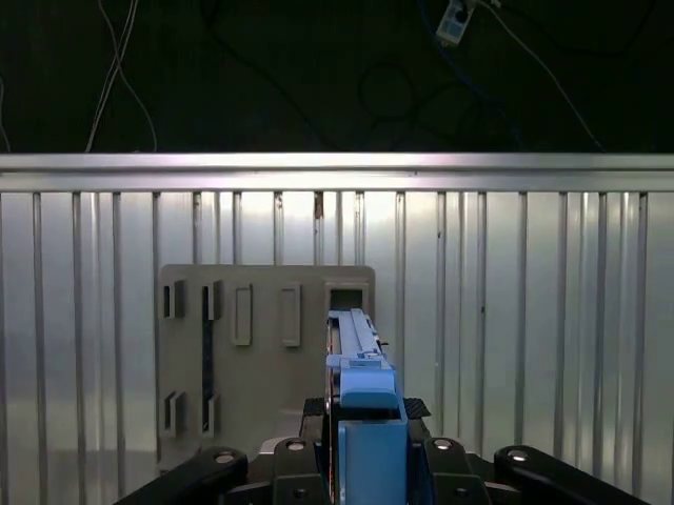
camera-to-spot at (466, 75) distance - 4.0 feet.
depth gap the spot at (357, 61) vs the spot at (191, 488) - 3.7 feet.
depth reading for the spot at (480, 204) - 1.3 feet.
